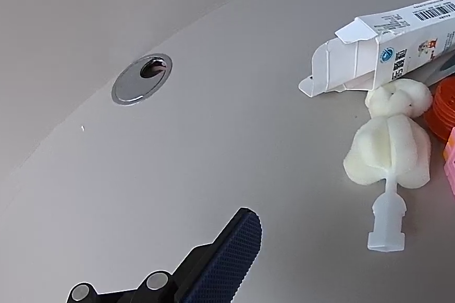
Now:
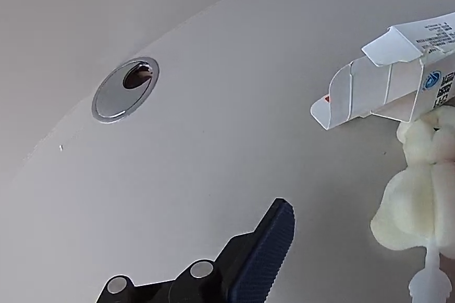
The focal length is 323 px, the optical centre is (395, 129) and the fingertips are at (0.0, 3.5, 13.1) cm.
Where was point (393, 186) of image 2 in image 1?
[359, 131]
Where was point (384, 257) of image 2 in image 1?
[354, 192]
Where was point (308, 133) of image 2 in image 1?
[296, 104]
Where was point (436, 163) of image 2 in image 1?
[392, 116]
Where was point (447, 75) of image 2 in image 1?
[400, 52]
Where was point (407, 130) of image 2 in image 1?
[371, 95]
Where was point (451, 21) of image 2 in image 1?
[402, 13]
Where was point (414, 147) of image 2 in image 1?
[375, 105]
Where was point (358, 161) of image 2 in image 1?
[335, 123]
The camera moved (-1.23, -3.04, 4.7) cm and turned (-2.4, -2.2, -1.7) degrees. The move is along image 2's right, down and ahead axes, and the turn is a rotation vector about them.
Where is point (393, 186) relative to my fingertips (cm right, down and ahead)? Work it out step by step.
Match in image 1: (359, 131)
Lens distortion: small
Corrected for the turn = (359, 131) rotated by (2.4, 2.2, 1.7) degrees = (372, 117)
Disparity in y = 117 - 186 = -69 px
Pixels from centre = 117 - 129 = -12 px
Depth = (focal length × move down - pixels from centre × move ahead) / disparity = (323 × (-3.04) - (-12) × 4.7) / (-69) = (-981.92 - (-56.4)) / (-69) = -925.52 / (-69) = 13.4 cm
Right of the camera = (x - centre x) × depth / focal length = (393 - 395) × 13.4 / 323 = -0.1 cm
Down from the camera = (y - centre y) × depth / focal length = (186 - 129) × 13.4 / 323 = 2.4 cm
Offset = (right, down, depth) - fingertips = (-0.1, 2.4, 13.4) - (0.0, 3.5, 13.1) = (-0.1, -1.1, 0.3) cm
Is that point where the fingertips would close? maybe
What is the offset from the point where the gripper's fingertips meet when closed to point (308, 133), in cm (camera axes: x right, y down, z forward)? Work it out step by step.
Match in image 1: (296, 104)
Lens distortion: small
Corrected for the turn = (296, 104) rotated by (2.4, 2.2, 1.7) degrees = (310, 88)
Disparity in y = 88 - 133 = -45 px
Pixels from centre = 88 - 129 = -41 px
Depth = (focal length × move down - pixels from centre × move ahead) / disparity = (323 × (-3.04) - (-41) × 4.7) / (-45) = (-981.92 - (-192.7)) / (-45) = -789.22 / (-45) = 17.5 cm
Right of the camera = (x - centre x) × depth / focal length = (308 - 395) × 17.5 / 323 = -4.7 cm
Down from the camera = (y - centre y) × depth / focal length = (133 - 129) × 17.5 / 323 = 0.2 cm
Offset = (right, down, depth) - fingertips = (-4.7, 0.2, 17.5) - (0.0, 3.5, 13.1) = (-4.7, -3.3, 4.4) cm
Is that point where the fingertips would close? no
